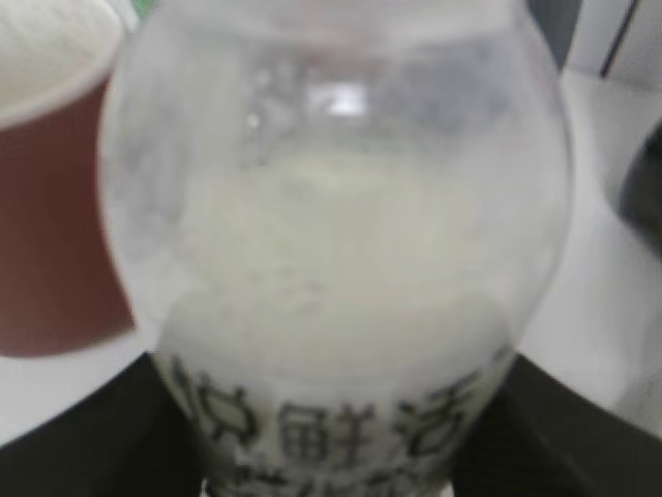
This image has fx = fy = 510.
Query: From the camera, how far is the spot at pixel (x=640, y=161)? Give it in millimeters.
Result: 210 millimetres
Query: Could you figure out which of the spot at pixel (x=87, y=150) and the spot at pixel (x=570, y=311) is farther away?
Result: The spot at pixel (x=570, y=311)
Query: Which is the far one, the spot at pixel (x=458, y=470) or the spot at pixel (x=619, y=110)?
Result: The spot at pixel (x=619, y=110)
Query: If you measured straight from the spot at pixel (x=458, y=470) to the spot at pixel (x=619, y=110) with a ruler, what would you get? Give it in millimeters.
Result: 267 millimetres
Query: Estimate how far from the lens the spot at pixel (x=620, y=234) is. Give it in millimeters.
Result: 222 millimetres
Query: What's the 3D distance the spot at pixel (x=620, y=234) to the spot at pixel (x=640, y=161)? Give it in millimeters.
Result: 33 millimetres
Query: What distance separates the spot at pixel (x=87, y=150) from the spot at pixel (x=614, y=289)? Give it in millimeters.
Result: 192 millimetres
